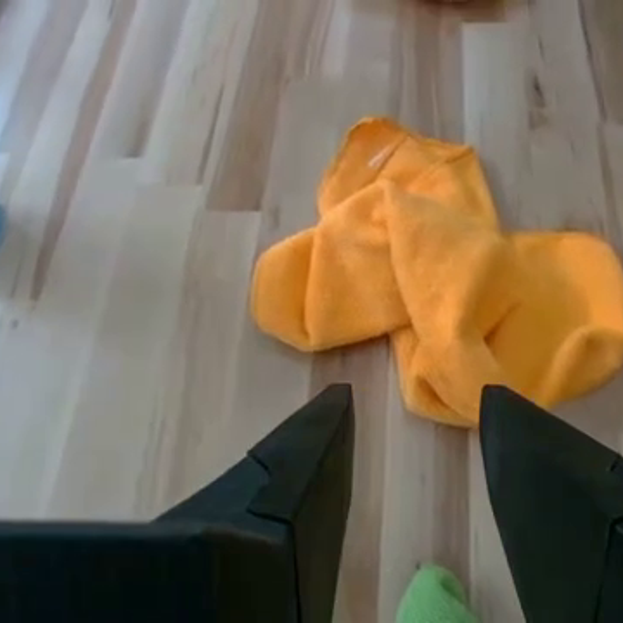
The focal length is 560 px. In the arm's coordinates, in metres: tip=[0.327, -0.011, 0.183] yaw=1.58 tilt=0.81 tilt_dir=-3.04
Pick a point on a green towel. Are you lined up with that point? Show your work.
Green towel: at (435, 585)
Spot straight below the gripper: (429, 525)
Offset right in the image ~ 0.002 m
Offset up in the image ~ -0.028 m
Image right, in the arm's axes = (cos(yaw), sin(yaw)) = (cos(1.58), sin(1.58)) = (-0.009, 1.000)
Image up, in the arm's axes = (-sin(yaw), cos(yaw)) = (-1.000, -0.009)
Move = offset right * image right + offset up * image up = 0.002 * (-0.009, 1.000) + (-0.028) * (-1.000, -0.009) = (0.028, 0.002) m
New position = tip + move = (0.327, -0.011) + (0.028, 0.002) = (0.355, -0.009) m
Distance to move = sqrt(0.028**2 + 0.002**2) = 0.028 m
Lined up (within 0.02 m)? 0.028 >= 0.02, so no
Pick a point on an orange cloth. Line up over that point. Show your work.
Orange cloth: at (500, 308)
Spot straight below the gripper: (429, 525)
Offset right in the image ~ 0.043 m
Offset up in the image ~ 0.107 m
Image right, in the arm's axes = (cos(yaw), sin(yaw)) = (cos(1.58), sin(1.58)) = (-0.009, 1.000)
Image up, in the arm's axes = (-sin(yaw), cos(yaw)) = (-1.000, -0.009)
Move = offset right * image right + offset up * image up = 0.043 * (-0.009, 1.000) + 0.107 * (-1.000, -0.009) = (-0.107, 0.042) m
New position = tip + move = (0.327, -0.011) + (-0.107, 0.042) = (0.220, 0.031) m
Distance to move = sqrt((-0.107)**2 + 0.042**2) = 0.115 m
Lined up already (within 0.02 m)? 0.115 >= 0.02, so no
